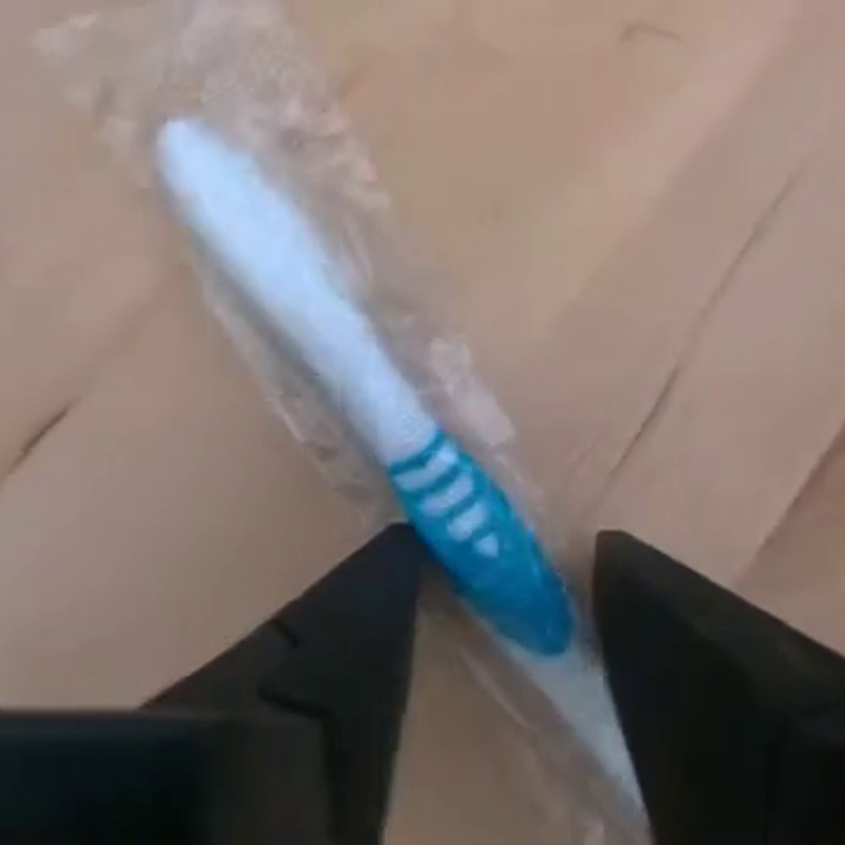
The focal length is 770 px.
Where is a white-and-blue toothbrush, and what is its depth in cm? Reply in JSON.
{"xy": [242, 219], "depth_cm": 9.7}
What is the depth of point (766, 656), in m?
0.068
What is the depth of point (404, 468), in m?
0.092
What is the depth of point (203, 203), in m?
0.097
